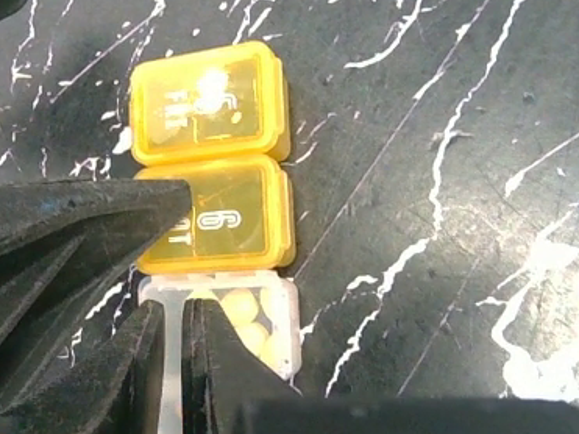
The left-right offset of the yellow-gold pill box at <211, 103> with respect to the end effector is 0.010 m right.
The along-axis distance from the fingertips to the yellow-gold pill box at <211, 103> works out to 0.045 m.
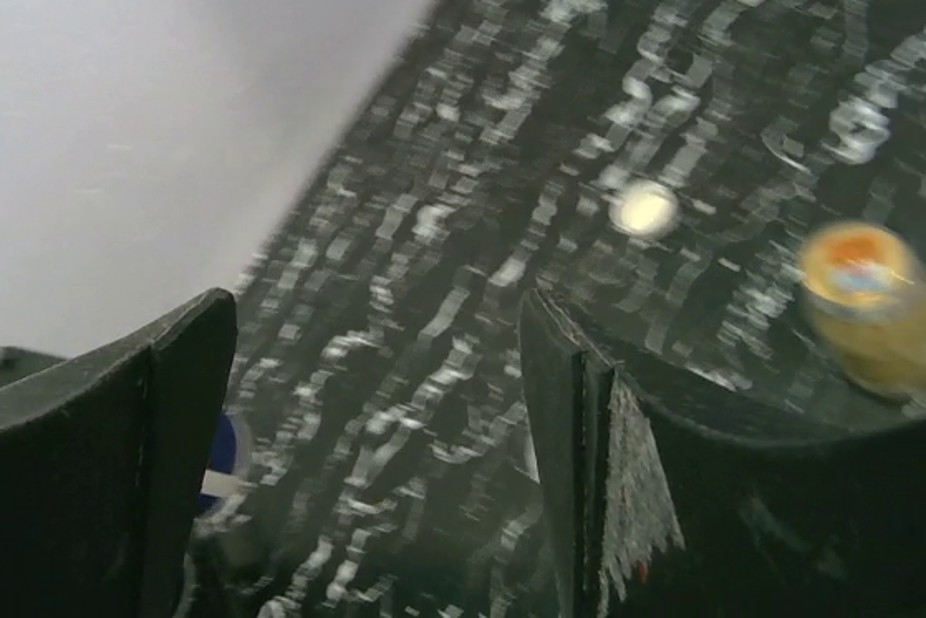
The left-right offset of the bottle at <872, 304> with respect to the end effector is 0.193 m right.
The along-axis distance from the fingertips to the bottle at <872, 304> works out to 0.055 m.
